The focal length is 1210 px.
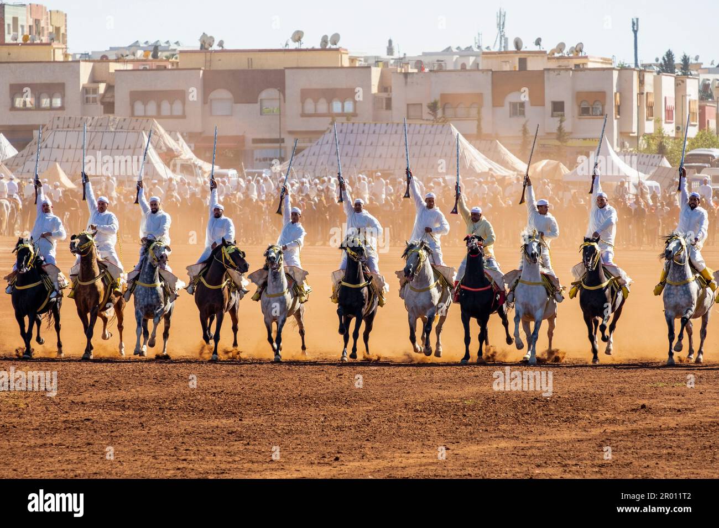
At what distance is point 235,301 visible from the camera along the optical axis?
1967 cm

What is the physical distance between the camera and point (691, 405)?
15.2m

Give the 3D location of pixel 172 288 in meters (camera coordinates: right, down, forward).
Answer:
(-3.00, 0.39, 19.33)

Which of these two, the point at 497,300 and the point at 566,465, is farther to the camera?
the point at 497,300

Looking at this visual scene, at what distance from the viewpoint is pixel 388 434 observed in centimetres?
1383

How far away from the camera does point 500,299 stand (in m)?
19.0

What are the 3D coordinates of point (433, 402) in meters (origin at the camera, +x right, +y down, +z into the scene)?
(0.96, 1.79, 15.60)

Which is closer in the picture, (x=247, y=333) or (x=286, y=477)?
(x=286, y=477)

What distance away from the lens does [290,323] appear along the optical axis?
23.2 meters

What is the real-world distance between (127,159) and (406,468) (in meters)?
44.6

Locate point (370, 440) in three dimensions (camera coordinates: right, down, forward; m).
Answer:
(0.12, 1.98, 13.52)

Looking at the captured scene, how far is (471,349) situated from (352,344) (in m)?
2.02

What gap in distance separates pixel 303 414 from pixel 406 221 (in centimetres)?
2680

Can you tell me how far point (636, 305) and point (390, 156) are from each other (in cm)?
2978

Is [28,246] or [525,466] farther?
[28,246]

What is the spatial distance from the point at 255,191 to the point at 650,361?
1045 inches

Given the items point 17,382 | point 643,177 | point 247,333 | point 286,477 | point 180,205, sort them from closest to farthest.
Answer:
point 286,477, point 17,382, point 247,333, point 180,205, point 643,177

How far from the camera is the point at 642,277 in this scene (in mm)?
31000

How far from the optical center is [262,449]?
13.0 meters

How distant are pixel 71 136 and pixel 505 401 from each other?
4254cm

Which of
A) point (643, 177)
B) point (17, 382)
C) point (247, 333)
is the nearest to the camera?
point (17, 382)

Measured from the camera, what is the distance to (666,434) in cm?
1362

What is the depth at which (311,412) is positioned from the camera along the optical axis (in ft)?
49.2
